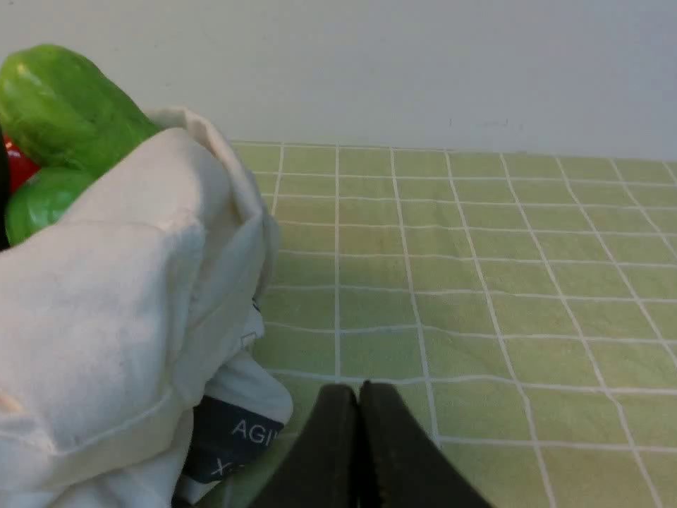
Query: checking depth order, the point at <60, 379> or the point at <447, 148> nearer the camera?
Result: The point at <60, 379>
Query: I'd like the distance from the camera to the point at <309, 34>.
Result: 51.6 cm
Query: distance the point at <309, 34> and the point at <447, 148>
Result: 16.5 cm
